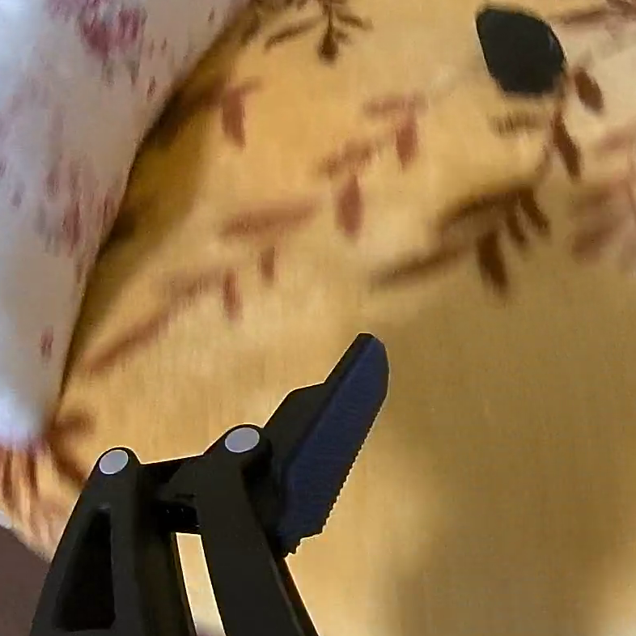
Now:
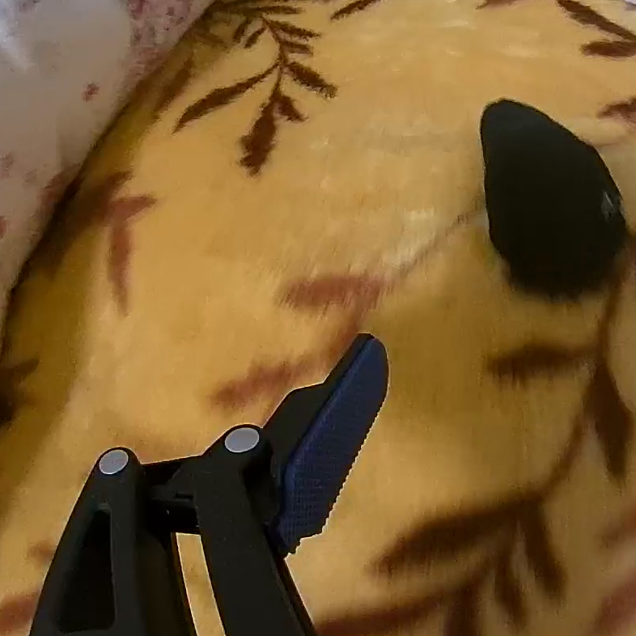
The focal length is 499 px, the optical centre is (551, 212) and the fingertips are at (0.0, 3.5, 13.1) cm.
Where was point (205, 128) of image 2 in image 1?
[287, 45]
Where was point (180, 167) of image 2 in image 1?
[274, 65]
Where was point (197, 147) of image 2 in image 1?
[284, 55]
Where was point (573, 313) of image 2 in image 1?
[539, 103]
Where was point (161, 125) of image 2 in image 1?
[251, 47]
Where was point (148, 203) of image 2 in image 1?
[252, 87]
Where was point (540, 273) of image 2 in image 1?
[518, 86]
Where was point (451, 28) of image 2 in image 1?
out of view
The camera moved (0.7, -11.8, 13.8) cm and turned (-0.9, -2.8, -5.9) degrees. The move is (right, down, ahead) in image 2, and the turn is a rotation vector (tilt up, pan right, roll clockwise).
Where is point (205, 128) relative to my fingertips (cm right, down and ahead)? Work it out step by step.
Match in image 1: (287, 45)
Lens distortion: too large to triangulate
Depth by eye ~ 23.2 cm
Right of the camera ~ -19.8 cm
Down from the camera ~ -4.8 cm
From the fingertips = (right, down, depth) - fingertips = (-19.8, -4.8, 23.2) - (0.0, 3.5, 13.1) = (-19.8, -8.3, 10.1) cm
Between the fingers? no
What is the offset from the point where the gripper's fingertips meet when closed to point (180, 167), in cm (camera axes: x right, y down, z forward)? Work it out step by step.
Match in image 1: (274, 65)
Lens distortion: too large to triangulate
Depth by eye ~ 21.1 cm
Right of the camera ~ -19.9 cm
Down from the camera ~ -2.4 cm
From the fingertips = (right, down, depth) - fingertips = (-19.9, -2.4, 21.1) - (0.0, 3.5, 13.1) = (-19.9, -5.9, 8.0) cm
Between the fingers? no
